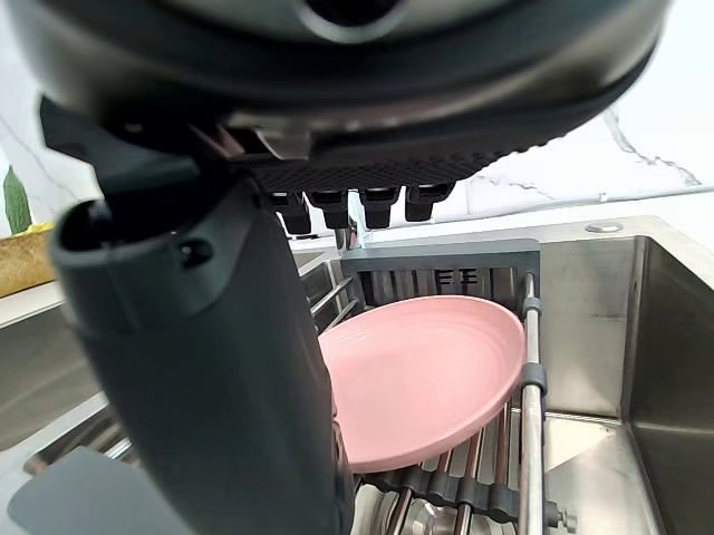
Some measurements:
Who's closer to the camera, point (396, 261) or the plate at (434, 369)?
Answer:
plate at (434, 369)
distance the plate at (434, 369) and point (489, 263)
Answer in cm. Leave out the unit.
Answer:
12.8
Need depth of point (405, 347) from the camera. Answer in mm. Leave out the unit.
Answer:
292
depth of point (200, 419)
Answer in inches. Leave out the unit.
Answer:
2.1
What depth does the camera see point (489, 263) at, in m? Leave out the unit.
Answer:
0.325
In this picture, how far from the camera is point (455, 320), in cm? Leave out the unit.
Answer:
28.7
